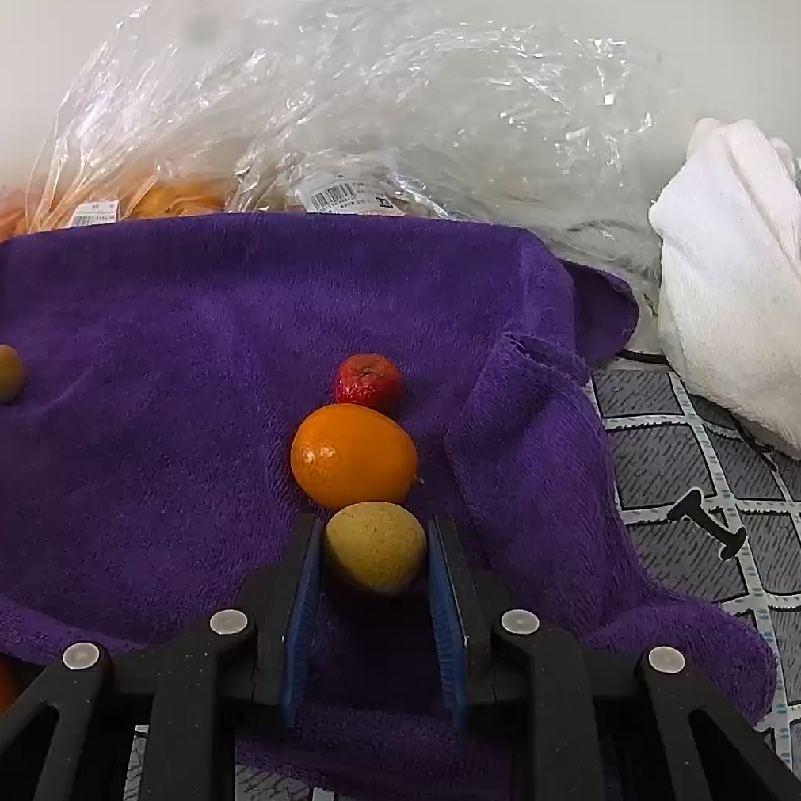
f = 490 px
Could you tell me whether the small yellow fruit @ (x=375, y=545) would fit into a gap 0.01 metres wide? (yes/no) No.
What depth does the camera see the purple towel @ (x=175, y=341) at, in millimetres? Seen from the camera, the purple towel @ (x=175, y=341) lies at a depth of 208 millimetres.
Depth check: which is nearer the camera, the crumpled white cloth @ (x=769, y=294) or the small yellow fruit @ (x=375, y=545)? Of the crumpled white cloth @ (x=769, y=294) and the small yellow fruit @ (x=375, y=545), the camera is closer to the small yellow fruit.
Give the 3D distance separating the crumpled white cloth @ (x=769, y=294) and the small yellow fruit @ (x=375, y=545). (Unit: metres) The distance separating the crumpled white cloth @ (x=769, y=294) and the small yellow fruit @ (x=375, y=545) is roughly 0.171 metres.
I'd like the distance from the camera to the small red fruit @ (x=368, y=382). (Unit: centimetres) The small red fruit @ (x=368, y=382) has a depth from the camera of 16.1 centimetres.
